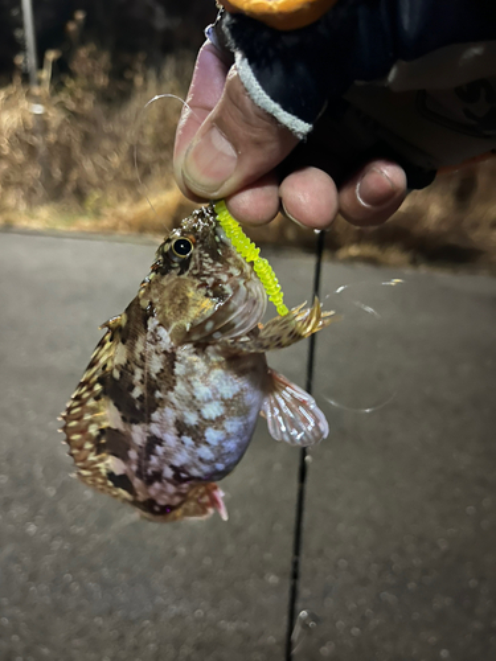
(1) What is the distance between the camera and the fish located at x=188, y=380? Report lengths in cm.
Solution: About 20.6 cm from the camera.
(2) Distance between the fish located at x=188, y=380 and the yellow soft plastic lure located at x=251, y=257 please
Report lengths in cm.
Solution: They're about 4.2 cm apart.
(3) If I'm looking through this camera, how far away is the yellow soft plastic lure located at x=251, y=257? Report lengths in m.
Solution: It's 0.192 m away.
